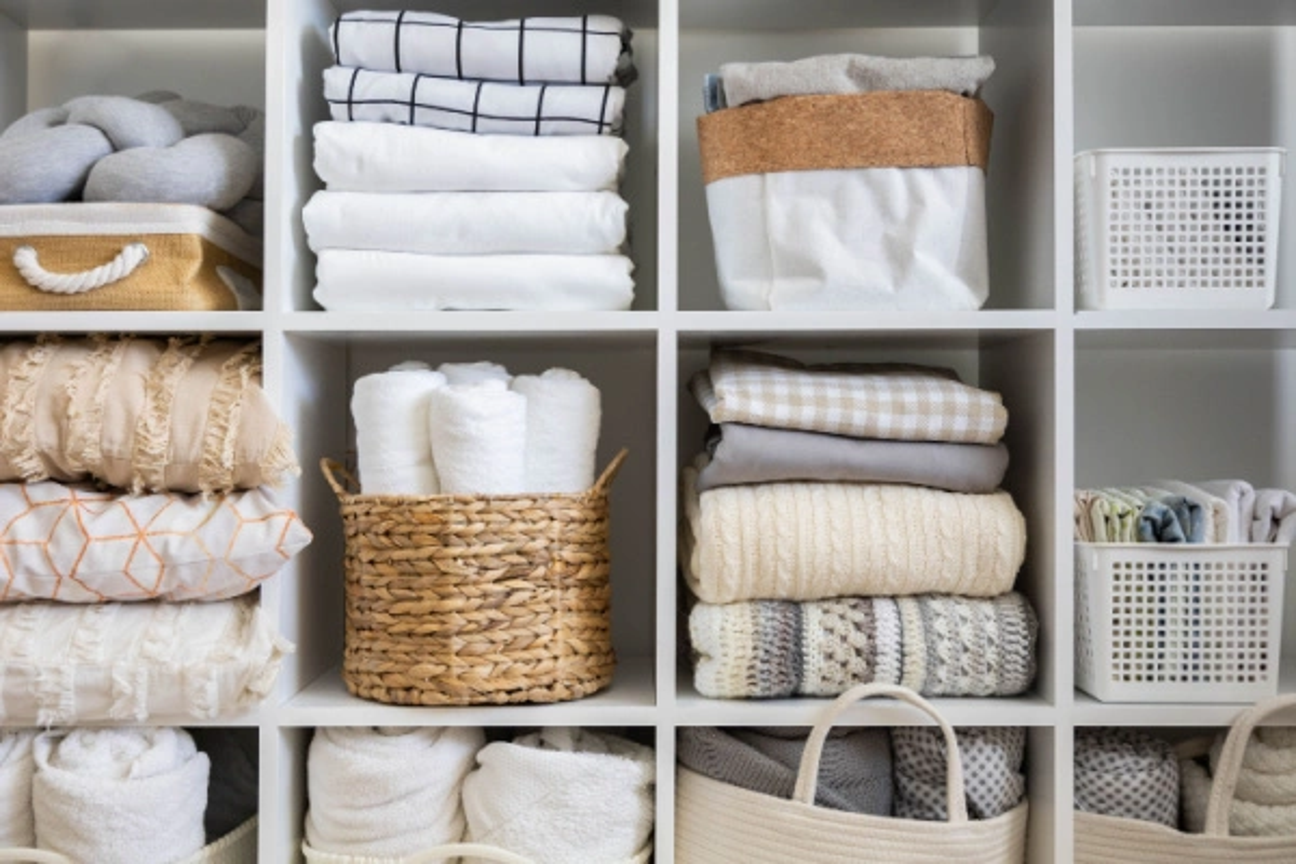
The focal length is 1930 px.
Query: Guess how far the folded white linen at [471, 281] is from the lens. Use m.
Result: 1.690
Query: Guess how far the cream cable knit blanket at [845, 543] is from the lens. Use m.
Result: 1.667
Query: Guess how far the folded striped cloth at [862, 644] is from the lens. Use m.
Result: 1.670
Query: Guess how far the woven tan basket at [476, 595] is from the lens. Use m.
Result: 1.648
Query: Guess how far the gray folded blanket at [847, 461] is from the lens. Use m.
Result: 1.691
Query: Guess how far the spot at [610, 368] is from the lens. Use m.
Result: 1.940
